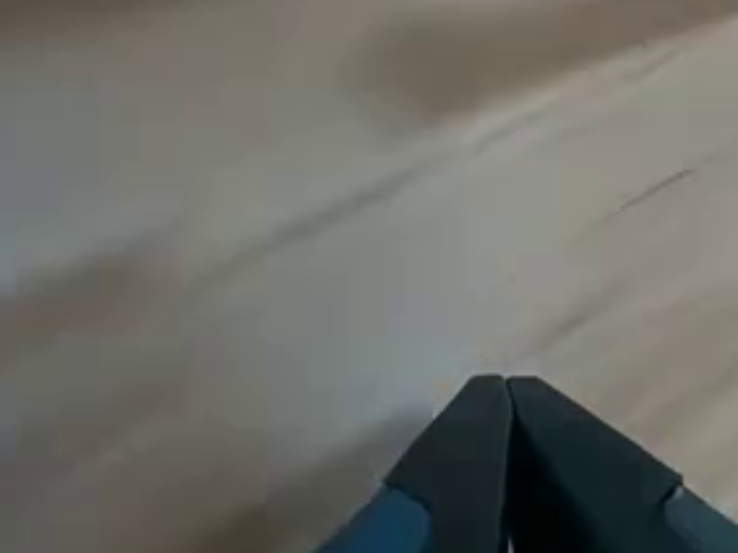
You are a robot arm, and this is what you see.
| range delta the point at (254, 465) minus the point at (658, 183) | -3 cm |
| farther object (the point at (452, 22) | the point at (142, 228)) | the point at (452, 22) |
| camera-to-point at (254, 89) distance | 13 cm |
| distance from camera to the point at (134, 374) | 11 cm |
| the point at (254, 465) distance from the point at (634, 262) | 7 cm |
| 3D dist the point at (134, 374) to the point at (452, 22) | 8 cm |
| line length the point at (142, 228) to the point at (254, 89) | 3 cm |
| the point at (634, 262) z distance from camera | 14 cm |
